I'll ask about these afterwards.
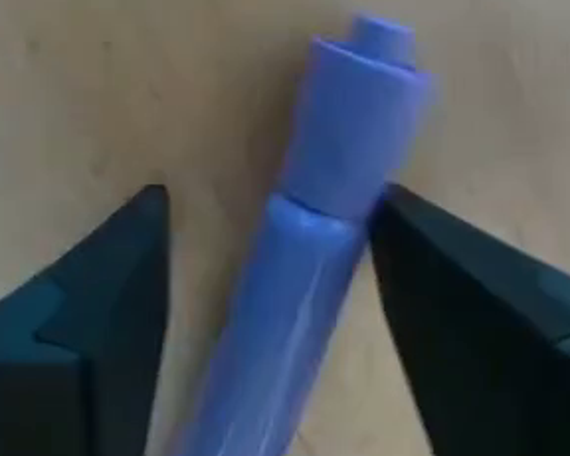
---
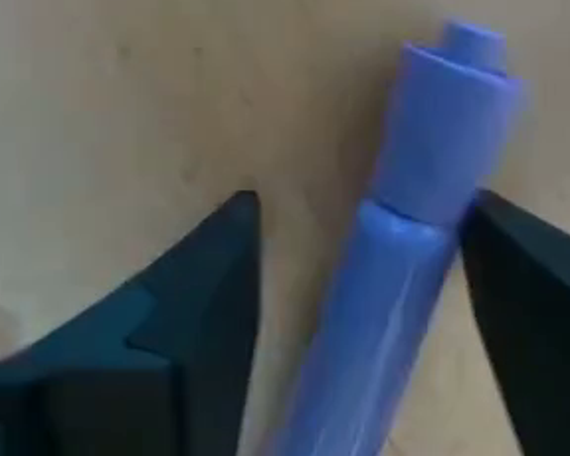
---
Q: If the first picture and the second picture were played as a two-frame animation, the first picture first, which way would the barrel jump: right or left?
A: right
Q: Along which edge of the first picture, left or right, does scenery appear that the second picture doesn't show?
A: right
